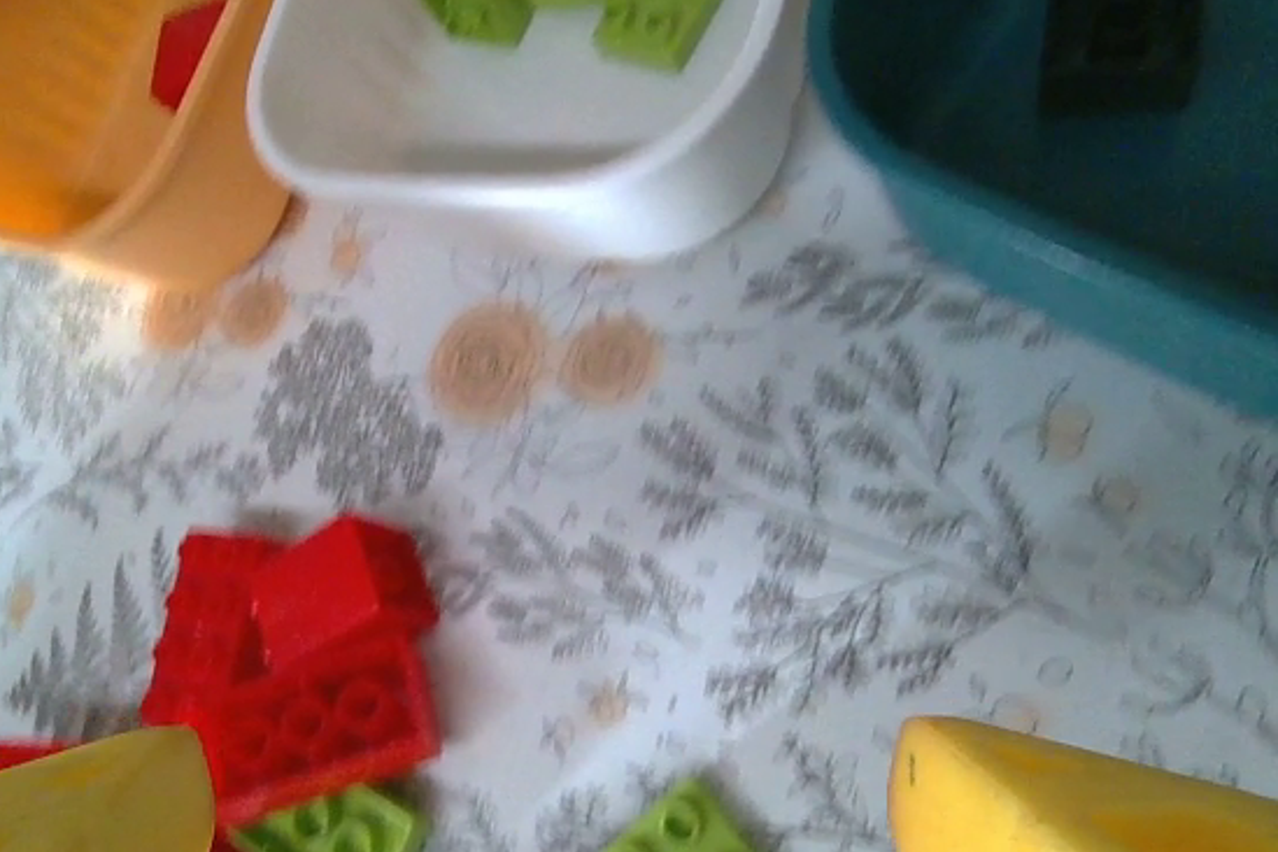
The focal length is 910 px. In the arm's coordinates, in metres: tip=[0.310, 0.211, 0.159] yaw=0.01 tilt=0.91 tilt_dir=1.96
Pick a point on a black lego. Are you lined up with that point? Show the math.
Black lego: pixel (1120, 29)
Where the gripper would land, going straight down: (811, 776)
Offset right in the image ≈ 0.097 m
Offset up in the image ≈ 0.160 m
Image right, in the arm's axes = (cos(yaw), sin(yaw)) = (cos(0.01), sin(0.01)) = (1.000, 0.010)
Image up, in the arm's axes = (-sin(yaw), cos(yaw)) = (-0.010, 1.000)
Move = offset right · image right + offset up · image up = 0.097 · (1.000, 0.010) + 0.160 · (-0.010, 1.000) = (0.095, 0.161) m
Goal = tip + move = (0.310, 0.211) + (0.095, 0.161) = (0.405, 0.372) m
Length of the move = √(0.095² + 0.161²) = 0.187 m
Lined up (within 0.02 m)? 0.187 ≥ 0.02, so no
